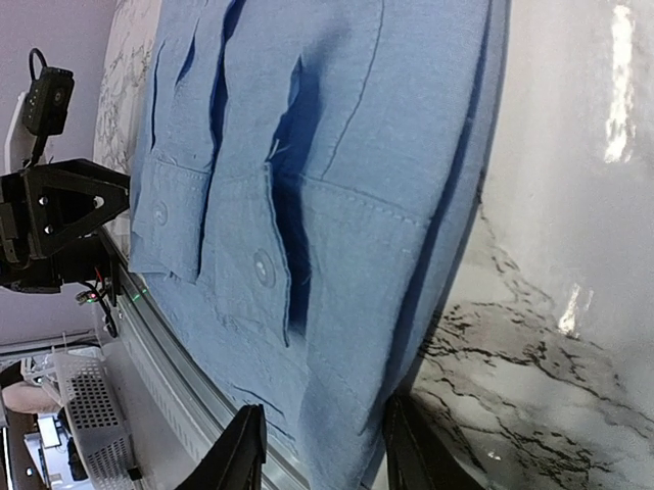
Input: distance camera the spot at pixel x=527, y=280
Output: Approx. 68mm
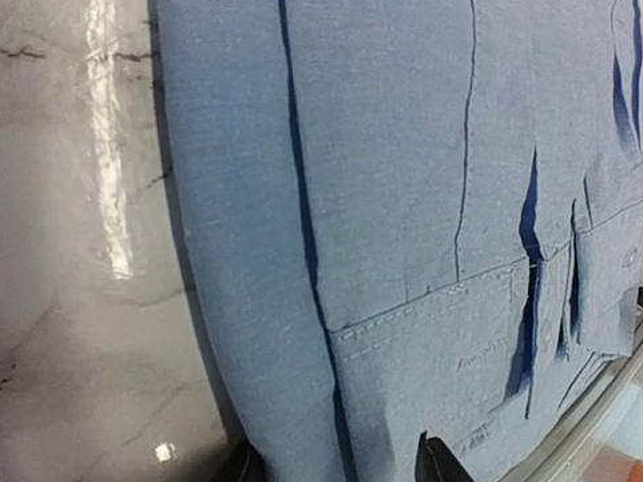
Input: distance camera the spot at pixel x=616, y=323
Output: Approx. 218mm
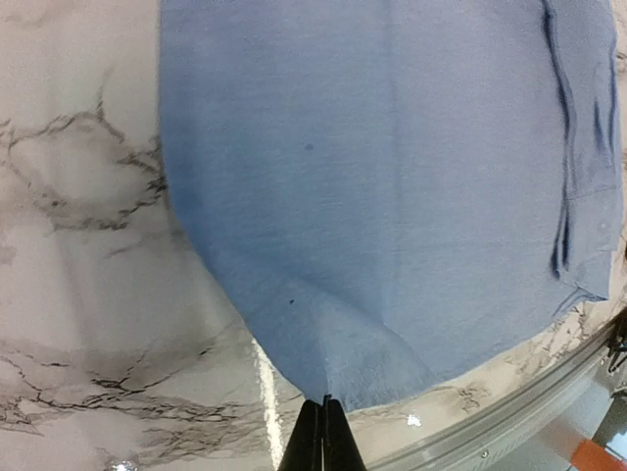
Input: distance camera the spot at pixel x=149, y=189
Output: Approx. 106mm
